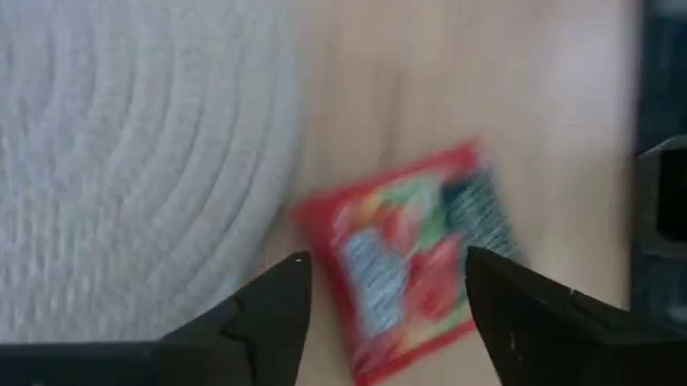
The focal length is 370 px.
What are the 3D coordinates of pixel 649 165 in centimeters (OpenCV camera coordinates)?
(12.3, -1.1, 14.3)

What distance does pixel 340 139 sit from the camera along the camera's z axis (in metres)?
0.12

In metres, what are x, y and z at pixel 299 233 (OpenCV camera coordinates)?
(-0.013, 0.012, 0.112)

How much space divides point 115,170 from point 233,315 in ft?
0.19

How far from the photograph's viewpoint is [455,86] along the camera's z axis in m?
0.13

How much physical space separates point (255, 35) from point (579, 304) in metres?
0.11

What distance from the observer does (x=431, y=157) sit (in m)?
0.12

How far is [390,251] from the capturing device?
11.4cm

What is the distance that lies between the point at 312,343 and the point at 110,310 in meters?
0.06

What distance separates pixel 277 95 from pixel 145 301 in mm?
69

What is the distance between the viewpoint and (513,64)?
0.454ft

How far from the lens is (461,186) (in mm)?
123

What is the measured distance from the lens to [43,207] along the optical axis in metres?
0.09

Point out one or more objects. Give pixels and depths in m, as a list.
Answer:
- red tea sachet (417, 259): 0.117 m
- round woven disc (123, 157): 0.099 m

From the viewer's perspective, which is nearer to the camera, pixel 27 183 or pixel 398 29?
pixel 27 183

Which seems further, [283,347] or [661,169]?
[661,169]

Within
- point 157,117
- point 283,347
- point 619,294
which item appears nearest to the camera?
point 283,347

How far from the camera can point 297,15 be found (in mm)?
114
